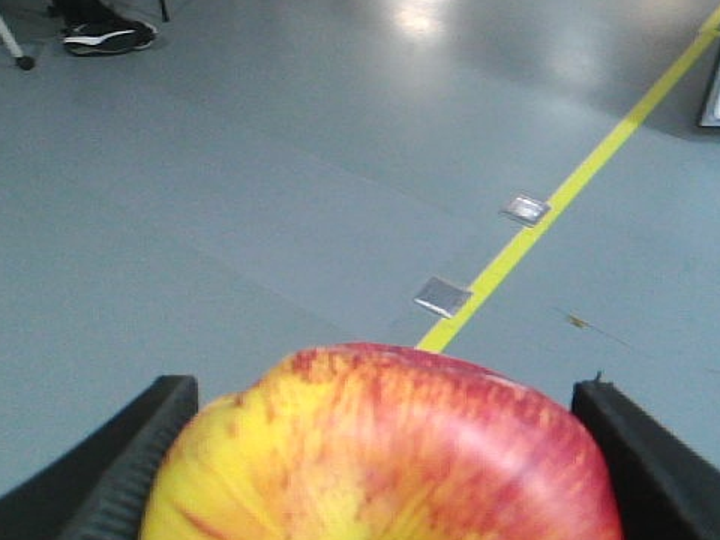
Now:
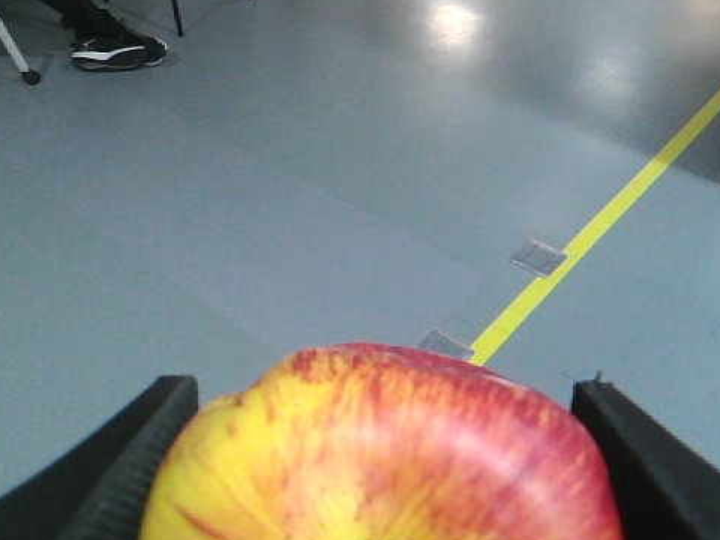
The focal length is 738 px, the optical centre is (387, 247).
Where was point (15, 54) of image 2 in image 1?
[9, 40]
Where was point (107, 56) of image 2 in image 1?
[98, 40]
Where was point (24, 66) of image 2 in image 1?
[18, 52]
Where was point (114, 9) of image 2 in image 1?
out of view
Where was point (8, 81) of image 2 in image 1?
[2, 68]
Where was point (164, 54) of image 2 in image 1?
[152, 38]
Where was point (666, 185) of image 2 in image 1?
[638, 142]
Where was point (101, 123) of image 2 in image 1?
[96, 104]
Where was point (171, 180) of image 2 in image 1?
[171, 154]
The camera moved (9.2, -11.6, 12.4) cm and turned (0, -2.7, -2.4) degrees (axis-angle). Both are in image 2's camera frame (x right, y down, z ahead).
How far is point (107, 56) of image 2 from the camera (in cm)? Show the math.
In image 1: (98, 40)
Lens distortion: small
Without the rotation = (98, 40) rotated by (0, 2.7, 2.4) degrees = (146, 32)
Shift in x = 146 - 107 = 39 px
Pixels from centre = 146 - 387 = -241 px
Depth = (focal length * move right - pixels from centre * move ahead) / shift = (738 * 9.2 - (-241) * 12.4) / 39 = (6789.6 - (-2988.4)) / 39 = 9778 / 39 = 250.7 cm
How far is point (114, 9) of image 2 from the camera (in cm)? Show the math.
In image 1: out of view, so can't triangulate
Estimated depth: about 302.4 cm
